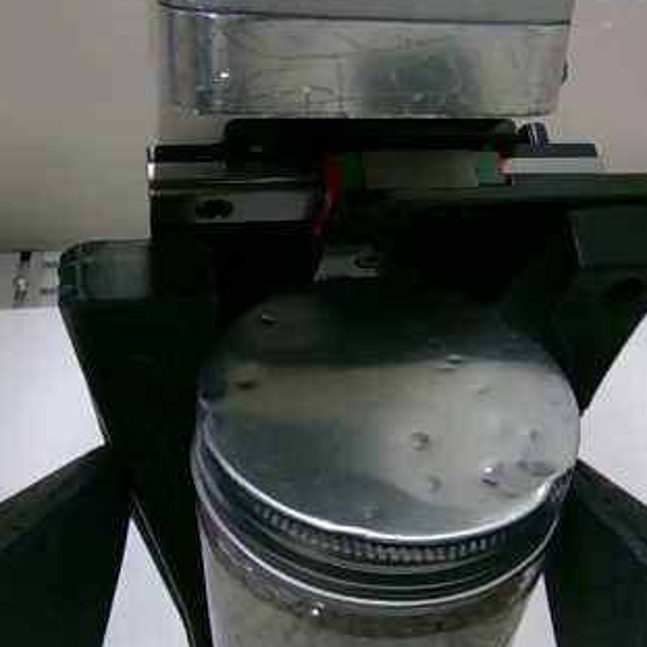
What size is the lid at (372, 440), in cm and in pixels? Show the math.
Actual size ≈ 5.2 cm
Edge pixels: (201, 402), (567, 484)
Apparent size = √((567 - 201)² + (484 - 402)²) = 375 px
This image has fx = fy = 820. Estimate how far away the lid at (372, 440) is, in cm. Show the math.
Distance from the camera = focal length × actual size / apparent size = 820 × 5.2 / 375 = 11.4 cm
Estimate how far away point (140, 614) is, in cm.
45.6
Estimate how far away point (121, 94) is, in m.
0.590
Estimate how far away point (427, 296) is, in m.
0.136
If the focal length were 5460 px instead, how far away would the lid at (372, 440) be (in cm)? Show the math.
Distance from the camera = focal length × actual size / apparent size = 5460 × 5.2 / 375 = 75.7 cm
